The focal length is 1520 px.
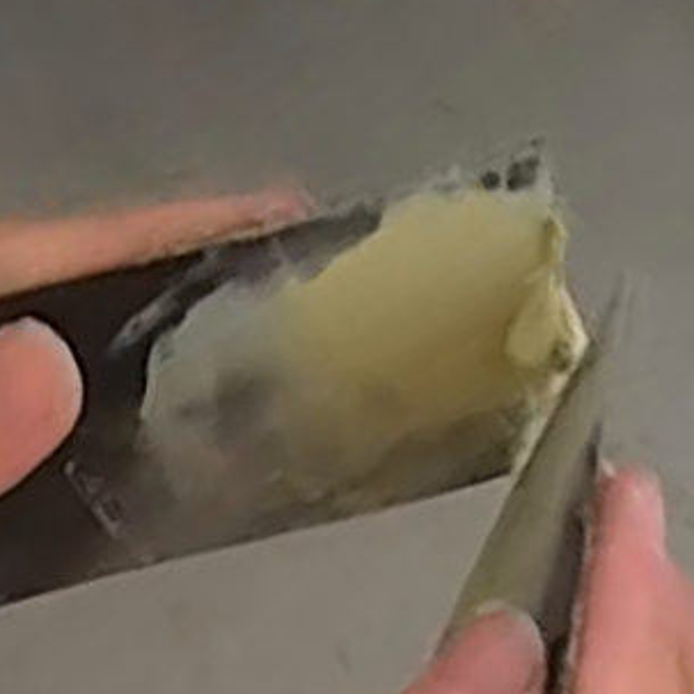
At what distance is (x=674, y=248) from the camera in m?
0.92

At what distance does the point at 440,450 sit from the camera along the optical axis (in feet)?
0.86

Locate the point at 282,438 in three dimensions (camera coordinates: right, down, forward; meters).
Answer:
(-0.011, 0.015, 0.253)

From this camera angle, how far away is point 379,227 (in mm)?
219

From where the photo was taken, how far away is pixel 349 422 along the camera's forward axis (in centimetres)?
25.3

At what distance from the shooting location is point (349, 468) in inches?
10.29

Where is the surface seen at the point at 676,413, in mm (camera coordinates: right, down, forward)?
(187, 37, 895)

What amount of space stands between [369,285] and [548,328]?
0.03 meters

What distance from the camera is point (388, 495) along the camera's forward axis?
10.61 inches

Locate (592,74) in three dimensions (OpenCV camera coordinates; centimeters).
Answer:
(14.9, -16.7, 94.4)

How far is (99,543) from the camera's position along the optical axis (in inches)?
10.48

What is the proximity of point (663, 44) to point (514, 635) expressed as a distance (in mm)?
798

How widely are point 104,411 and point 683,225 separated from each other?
73.2cm

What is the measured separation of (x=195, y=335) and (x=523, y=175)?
0.05 m

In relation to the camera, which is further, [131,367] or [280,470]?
[280,470]

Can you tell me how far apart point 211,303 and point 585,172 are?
2.383ft

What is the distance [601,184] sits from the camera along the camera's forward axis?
92.8cm

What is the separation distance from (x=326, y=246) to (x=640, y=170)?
741 mm

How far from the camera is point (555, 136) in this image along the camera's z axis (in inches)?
36.41
